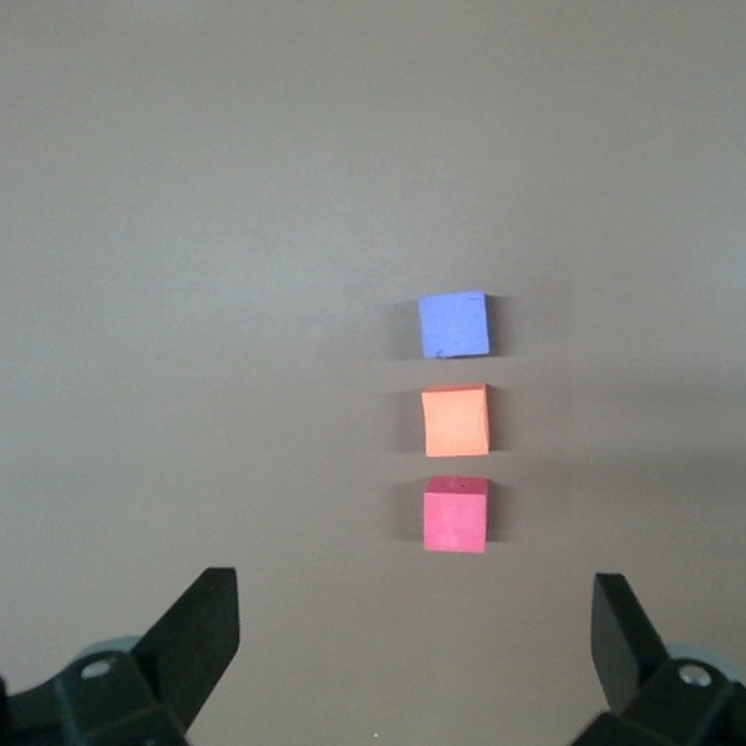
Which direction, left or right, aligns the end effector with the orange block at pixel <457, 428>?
Right for the orange block at pixel <457, 428>.
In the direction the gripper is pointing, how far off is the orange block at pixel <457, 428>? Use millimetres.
412 mm in the pointing direction.
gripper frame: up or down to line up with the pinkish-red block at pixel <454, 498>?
In the end effector's frame, pointing straight at the pinkish-red block at pixel <454, 498> requires the gripper to move down.
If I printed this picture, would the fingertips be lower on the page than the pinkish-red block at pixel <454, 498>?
Yes.
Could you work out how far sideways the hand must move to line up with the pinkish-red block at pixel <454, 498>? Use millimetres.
Something like 10 mm to the right.
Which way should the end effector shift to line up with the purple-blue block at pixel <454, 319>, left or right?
It's right for the purple-blue block at pixel <454, 319>.
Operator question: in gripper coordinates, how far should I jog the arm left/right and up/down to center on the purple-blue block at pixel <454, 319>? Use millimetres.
Move the gripper 10 mm to the right and 83 mm up.
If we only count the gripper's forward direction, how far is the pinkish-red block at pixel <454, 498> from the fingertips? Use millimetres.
412 mm more.
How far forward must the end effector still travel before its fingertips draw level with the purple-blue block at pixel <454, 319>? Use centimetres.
41.0 cm along the approach axis.
